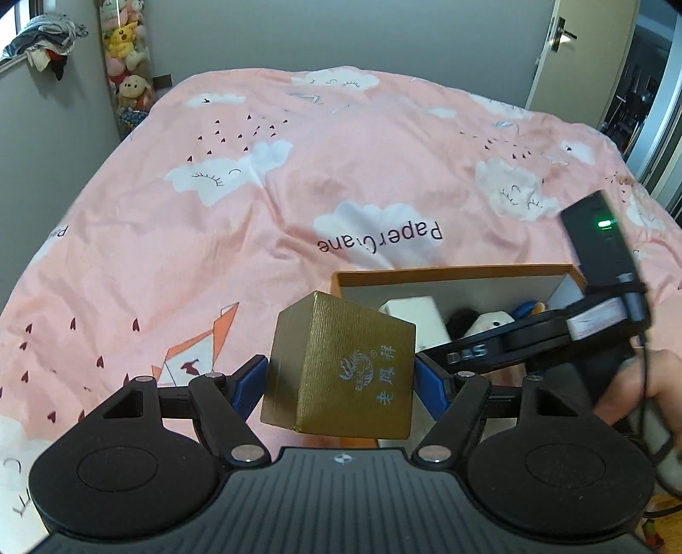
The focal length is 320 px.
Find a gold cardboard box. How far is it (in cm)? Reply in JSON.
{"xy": [341, 367], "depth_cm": 11.6}
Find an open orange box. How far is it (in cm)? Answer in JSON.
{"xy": [459, 273], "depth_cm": 27.3}
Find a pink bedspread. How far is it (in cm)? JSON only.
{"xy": [298, 191], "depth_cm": 39.1}
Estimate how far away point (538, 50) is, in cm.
123.7
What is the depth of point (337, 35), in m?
1.29
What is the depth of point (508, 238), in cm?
39.9
